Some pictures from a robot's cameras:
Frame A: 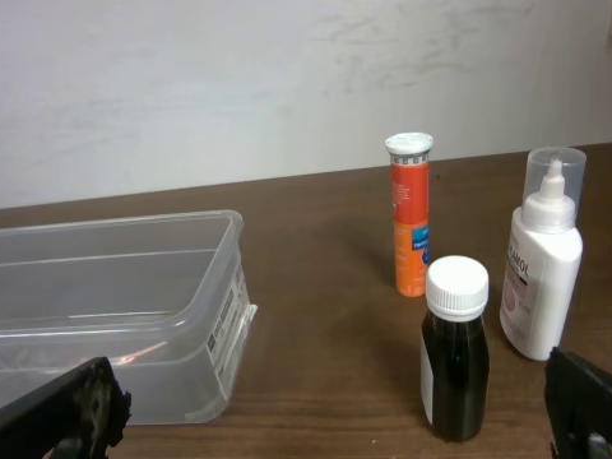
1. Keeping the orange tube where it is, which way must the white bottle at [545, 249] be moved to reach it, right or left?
Left.
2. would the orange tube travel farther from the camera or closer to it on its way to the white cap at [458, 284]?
Closer.
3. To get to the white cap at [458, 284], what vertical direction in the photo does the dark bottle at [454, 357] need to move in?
Up.
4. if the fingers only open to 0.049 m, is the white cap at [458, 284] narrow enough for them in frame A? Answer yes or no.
Yes.
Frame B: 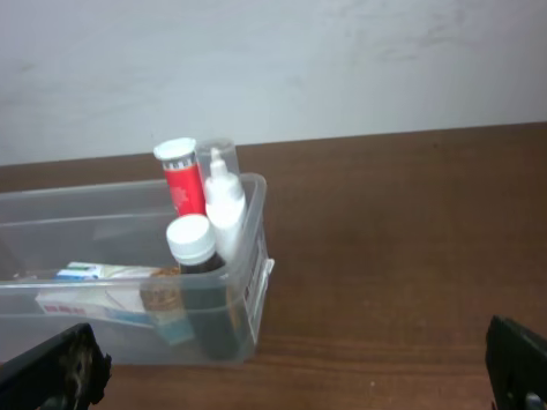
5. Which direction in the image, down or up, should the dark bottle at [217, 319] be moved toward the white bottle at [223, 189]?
Up.
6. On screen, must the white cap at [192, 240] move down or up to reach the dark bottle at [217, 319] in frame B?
Down.
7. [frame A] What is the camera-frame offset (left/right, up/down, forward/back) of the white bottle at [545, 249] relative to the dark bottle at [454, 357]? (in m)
Right 0.062 m, up 0.055 m and forward 0.027 m.
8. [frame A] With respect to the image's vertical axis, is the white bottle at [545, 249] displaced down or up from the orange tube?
Down.
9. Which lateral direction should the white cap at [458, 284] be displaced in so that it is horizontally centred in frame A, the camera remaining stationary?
Left.
